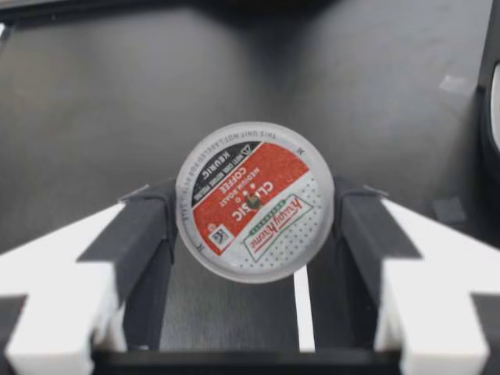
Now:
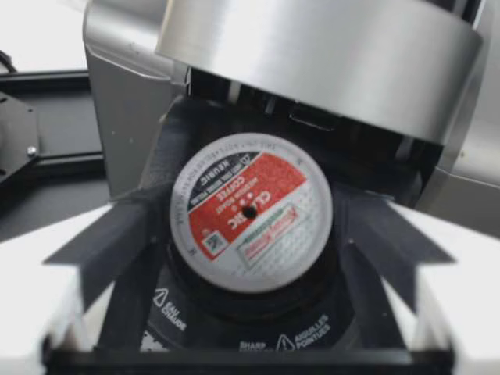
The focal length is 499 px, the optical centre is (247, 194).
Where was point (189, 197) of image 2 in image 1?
moved
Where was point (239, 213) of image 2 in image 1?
moved
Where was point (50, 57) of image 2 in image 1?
out of view
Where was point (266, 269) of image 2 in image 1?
moved
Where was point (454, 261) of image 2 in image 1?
on the gripper
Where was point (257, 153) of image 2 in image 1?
moved
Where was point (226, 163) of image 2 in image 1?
moved
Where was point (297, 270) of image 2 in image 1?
moved
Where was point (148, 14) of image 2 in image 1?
out of view
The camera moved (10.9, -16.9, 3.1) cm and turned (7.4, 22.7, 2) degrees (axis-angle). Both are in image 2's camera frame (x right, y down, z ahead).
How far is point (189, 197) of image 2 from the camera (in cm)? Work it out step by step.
In image 1: it moved, so can't triangulate
Estimated depth: about 12.3 cm
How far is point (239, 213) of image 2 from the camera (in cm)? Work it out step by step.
In image 1: it moved, so can't triangulate
Estimated depth: about 12.1 cm
